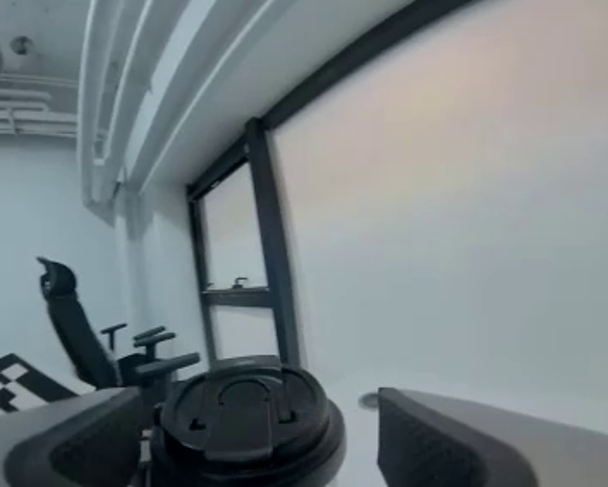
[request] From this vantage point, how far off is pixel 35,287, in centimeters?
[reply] Maybe 171.2 cm.
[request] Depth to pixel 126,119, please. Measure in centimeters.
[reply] Estimated at 118.5 cm.
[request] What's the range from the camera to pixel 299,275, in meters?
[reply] It's 1.209 m away.
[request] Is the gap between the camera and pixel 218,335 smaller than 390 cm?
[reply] yes
